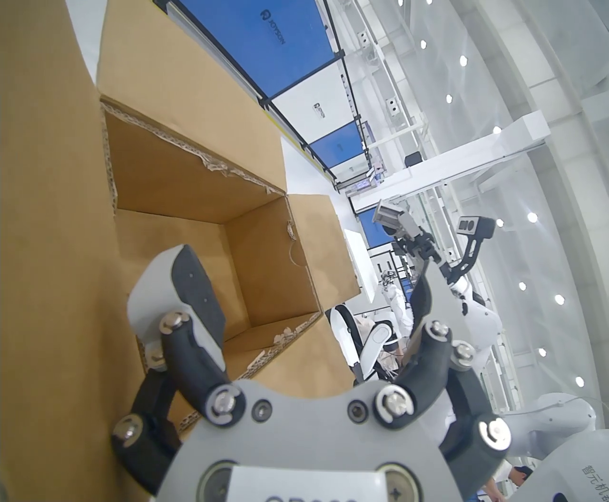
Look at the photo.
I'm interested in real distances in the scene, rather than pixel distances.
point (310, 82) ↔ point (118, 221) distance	3129 mm
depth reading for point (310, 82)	2673 mm
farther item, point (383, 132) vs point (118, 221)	point (383, 132)
